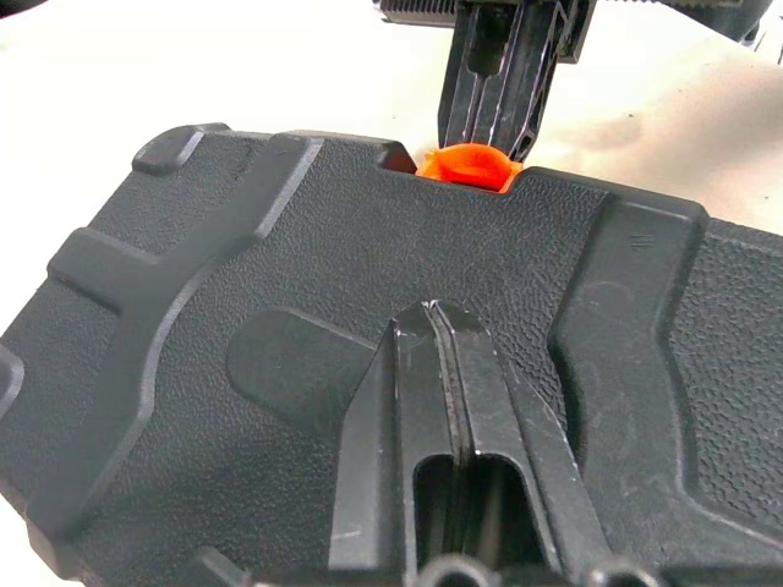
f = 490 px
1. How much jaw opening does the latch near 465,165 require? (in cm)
1.2 cm wide.
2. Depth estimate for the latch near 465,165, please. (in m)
It's 0.144 m away.
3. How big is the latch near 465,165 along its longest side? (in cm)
Around 3.0 cm long.
